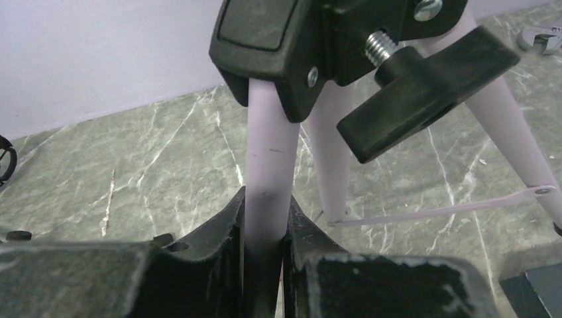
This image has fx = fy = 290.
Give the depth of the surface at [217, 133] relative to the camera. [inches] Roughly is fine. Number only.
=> 17
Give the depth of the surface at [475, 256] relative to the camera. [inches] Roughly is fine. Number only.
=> 12
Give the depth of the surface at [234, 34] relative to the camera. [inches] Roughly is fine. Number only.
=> 4
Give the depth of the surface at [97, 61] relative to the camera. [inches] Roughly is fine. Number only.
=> 17
